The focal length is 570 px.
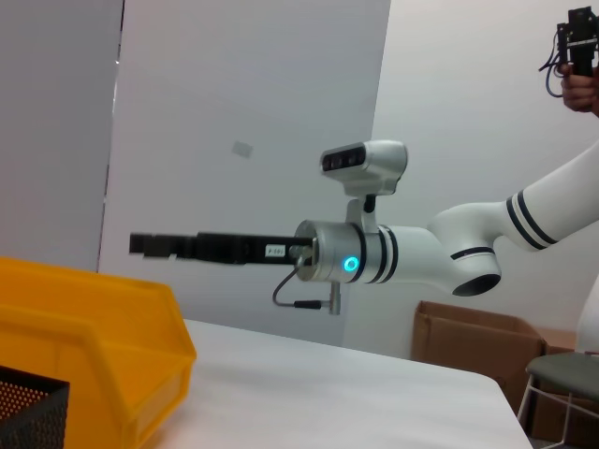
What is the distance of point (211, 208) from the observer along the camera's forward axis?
912 millimetres

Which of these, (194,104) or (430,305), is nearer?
(194,104)

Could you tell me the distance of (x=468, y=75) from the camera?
2.633m

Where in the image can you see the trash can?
[104, 346]

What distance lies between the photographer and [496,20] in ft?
8.535

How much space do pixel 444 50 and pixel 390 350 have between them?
4.872 ft

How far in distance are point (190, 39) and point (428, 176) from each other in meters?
1.976

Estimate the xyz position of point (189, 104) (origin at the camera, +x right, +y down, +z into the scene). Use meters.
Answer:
(-0.162, -0.192, 0.890)

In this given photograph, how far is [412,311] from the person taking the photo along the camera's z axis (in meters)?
2.916

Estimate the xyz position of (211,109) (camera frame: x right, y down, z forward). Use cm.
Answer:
(-12.7, -18.4, 89.3)

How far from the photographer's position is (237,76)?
88.9 cm

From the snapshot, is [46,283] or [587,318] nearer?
[46,283]

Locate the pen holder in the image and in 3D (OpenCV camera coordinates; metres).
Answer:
(29, 412), at (-0.129, 0.091, 0.281)

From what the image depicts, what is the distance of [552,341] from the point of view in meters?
2.688

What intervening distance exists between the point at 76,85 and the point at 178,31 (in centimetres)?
19.1

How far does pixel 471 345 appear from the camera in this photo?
259.0 centimetres

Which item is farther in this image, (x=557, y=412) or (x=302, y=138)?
(x=557, y=412)

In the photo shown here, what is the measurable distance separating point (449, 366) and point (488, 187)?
0.852 metres

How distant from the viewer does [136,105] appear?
885mm
